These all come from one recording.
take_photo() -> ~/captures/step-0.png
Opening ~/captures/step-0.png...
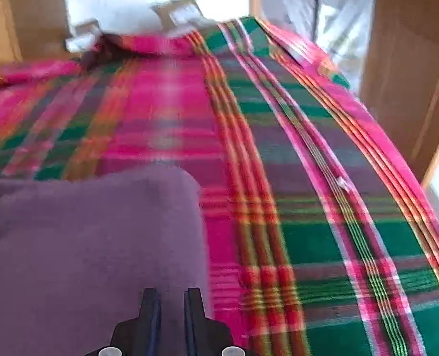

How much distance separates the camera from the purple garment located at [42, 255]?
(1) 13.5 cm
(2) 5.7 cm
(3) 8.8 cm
1
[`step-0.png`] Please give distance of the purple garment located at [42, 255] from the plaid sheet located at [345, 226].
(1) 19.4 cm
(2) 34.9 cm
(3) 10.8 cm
1
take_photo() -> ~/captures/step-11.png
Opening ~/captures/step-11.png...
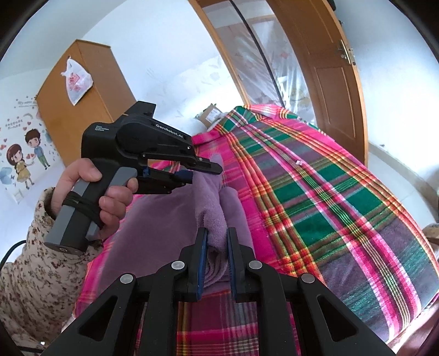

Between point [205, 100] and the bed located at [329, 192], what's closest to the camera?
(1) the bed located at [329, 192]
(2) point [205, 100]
1
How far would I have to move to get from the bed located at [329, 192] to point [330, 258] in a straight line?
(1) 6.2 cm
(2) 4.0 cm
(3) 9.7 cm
3
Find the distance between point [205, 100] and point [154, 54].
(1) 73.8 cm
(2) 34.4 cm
1
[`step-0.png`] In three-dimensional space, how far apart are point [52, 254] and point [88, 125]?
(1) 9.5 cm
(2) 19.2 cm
2
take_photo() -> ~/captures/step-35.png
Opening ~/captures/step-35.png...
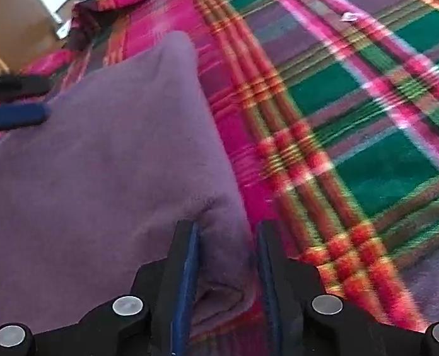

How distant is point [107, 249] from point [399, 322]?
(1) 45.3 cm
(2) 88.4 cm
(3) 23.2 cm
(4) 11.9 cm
4
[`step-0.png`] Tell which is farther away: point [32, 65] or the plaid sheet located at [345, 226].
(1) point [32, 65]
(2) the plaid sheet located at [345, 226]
1
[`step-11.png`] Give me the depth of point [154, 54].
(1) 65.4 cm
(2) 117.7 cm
2
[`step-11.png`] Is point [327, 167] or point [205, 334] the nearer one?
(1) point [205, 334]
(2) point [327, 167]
1
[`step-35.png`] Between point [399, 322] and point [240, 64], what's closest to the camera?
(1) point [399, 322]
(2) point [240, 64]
1
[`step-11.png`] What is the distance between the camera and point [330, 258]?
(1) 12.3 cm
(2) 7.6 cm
1
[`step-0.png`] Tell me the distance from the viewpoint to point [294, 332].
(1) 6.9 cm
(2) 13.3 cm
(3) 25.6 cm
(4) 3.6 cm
2
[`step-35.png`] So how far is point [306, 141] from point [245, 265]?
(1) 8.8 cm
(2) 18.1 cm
1
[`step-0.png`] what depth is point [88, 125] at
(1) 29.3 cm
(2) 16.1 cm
1
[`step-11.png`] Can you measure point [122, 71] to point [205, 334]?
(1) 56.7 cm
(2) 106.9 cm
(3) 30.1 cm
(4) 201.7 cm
4
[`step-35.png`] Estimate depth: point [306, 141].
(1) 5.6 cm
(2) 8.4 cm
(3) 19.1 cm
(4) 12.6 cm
3
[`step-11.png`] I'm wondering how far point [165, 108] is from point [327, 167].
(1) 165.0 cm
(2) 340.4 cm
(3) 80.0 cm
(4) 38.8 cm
1
